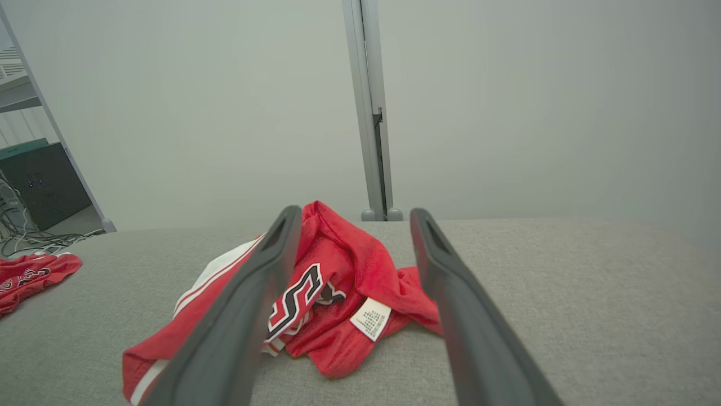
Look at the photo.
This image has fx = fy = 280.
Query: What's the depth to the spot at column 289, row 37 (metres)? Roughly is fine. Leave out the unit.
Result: 0.58
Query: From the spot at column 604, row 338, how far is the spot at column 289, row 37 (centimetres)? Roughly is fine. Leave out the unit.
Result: 69
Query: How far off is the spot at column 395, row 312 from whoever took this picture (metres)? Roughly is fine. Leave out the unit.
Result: 0.23
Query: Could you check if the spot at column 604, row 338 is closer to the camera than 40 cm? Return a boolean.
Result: True
